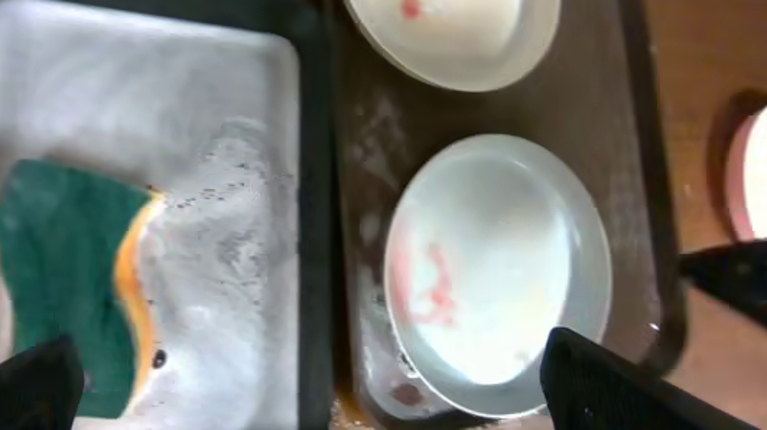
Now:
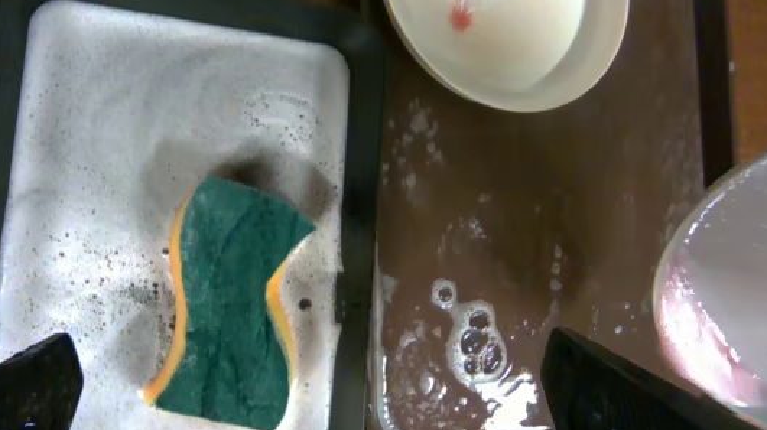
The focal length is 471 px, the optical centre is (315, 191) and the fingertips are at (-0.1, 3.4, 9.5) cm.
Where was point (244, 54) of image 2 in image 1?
[199, 46]
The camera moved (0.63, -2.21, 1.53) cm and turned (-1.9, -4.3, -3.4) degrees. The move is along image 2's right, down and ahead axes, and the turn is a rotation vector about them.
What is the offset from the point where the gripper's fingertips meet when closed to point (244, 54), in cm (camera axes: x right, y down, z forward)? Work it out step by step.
In image 1: (199, 46)
Lens distortion: small
Corrected for the turn = (199, 46) rotated by (1.9, 4.3, 3.4) degrees = (244, 25)
Disparity in y = 25 - 54 = -29 px
Pixels from centre = 25 - 191 = -166 px
Depth = (focal length · move down - pixels from centre · move ahead) / disparity = (471 · (-2.21) - (-166) · 1.53) / (-29) = (-1040.91 - (-253.98)) / (-29) = -786.93 / (-29) = 27.1 cm
Right of the camera = (x - centre x) · depth / focal length = (244 - 315) · 27.1 / 471 = -4.1 cm
Down from the camera = (y - centre y) · depth / focal length = (54 - 191) · 27.1 / 471 = -7.9 cm
From the fingertips = (right, down, depth) - fingertips = (-4.1, -7.9, 27.1) - (-0.1, 3.4, 9.5) = (-4.0, -11.3, 17.6) cm
Is that point where the fingertips would close? no
